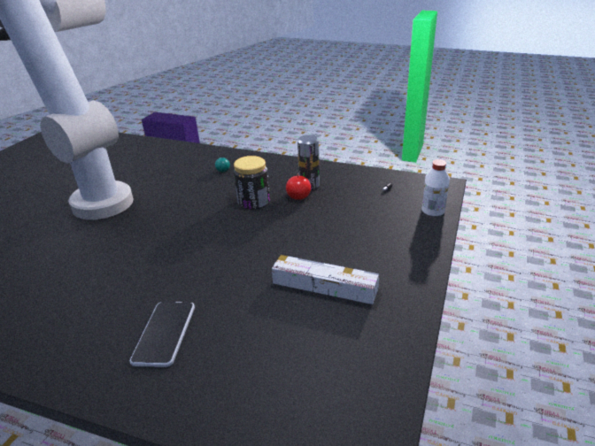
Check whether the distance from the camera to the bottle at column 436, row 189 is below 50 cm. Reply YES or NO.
NO.
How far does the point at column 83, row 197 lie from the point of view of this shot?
116.3 cm.
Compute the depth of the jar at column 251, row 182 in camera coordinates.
111.9 cm.
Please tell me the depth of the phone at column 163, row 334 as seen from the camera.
82.0 cm.
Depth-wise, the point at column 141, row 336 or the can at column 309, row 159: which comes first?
The point at column 141, row 336.
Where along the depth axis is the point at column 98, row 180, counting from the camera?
113.5 cm.
